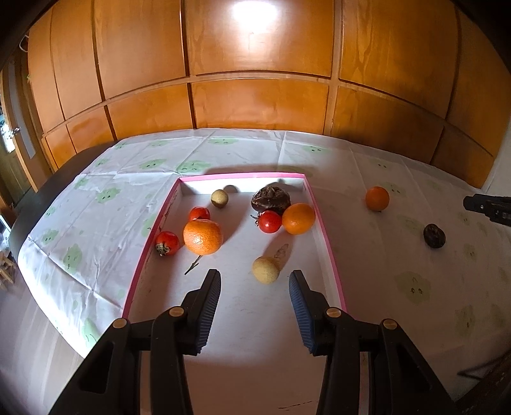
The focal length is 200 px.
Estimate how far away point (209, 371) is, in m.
0.126
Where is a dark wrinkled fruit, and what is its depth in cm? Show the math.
Position in the image: (272, 198)
Edges: (252, 196), (290, 202)
Apparent span = √((290 - 252)² + (202 - 196)²) = 38 px
Actual span ≈ 4.7 cm
Depth = focal length × actual span / apparent span = 200 × 4.7 / 38 = 24.7 cm
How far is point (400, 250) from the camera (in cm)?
21.2
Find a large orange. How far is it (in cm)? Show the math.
Position in the image: (203, 235)
Edges: (183, 237), (223, 237)
Apparent span = 223 - 183 = 40 px
Actual span ≈ 4.0 cm
Depth = focal length × actual span / apparent span = 200 × 4.0 / 40 = 20.0 cm
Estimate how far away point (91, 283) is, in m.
0.176
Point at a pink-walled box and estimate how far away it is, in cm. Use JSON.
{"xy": [254, 365], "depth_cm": 13.1}
